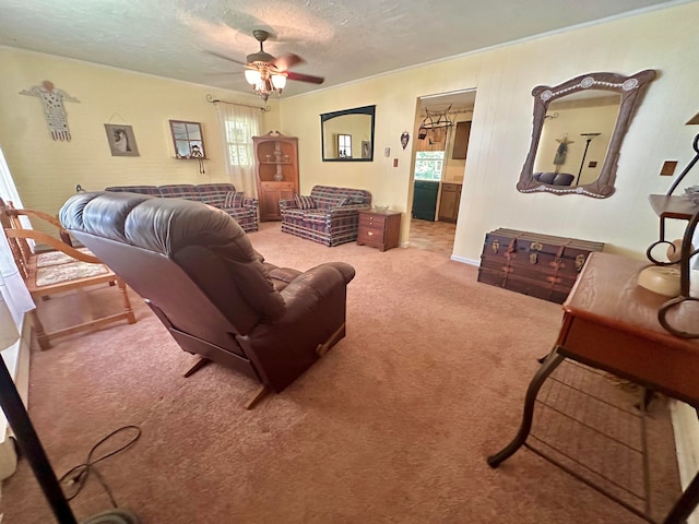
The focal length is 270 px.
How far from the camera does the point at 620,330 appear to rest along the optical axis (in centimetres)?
77

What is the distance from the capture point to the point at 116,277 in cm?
203

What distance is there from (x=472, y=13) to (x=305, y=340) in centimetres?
297

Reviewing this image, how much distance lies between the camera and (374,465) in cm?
117

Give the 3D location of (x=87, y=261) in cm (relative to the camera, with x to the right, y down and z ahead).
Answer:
(-186, 0, 193)

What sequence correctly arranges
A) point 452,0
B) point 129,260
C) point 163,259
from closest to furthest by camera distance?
point 163,259 → point 129,260 → point 452,0

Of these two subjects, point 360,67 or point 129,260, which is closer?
point 129,260

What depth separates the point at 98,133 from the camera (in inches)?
157

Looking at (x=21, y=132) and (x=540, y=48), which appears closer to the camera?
(x=540, y=48)

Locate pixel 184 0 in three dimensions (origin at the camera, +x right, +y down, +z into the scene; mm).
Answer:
(-1342, -2121, 2197)

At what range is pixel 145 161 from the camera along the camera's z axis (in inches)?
175

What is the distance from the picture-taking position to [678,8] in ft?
6.89

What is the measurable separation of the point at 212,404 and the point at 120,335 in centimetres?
114

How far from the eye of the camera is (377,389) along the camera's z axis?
1.56 metres

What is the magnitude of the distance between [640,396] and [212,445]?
2.26 metres

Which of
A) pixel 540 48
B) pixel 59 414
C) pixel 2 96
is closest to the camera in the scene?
pixel 59 414

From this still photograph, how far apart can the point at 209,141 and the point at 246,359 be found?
16.5 ft

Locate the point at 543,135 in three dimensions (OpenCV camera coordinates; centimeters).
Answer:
(206, -134, 288)

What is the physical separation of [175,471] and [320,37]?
3.63 m

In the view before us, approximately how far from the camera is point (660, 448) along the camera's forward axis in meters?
1.24

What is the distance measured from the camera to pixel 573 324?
864 mm

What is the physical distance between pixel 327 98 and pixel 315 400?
4923 millimetres

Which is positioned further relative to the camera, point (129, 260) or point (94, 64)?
point (94, 64)
